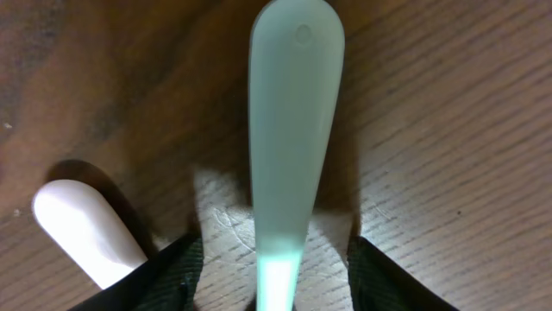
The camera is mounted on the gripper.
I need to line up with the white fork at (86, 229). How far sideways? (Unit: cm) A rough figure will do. 6 centimeters left, more or less.
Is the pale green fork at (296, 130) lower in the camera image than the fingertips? No.
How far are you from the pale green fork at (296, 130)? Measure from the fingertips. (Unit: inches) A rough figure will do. Around 2 inches, I'd say.
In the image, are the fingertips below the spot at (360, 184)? Yes.
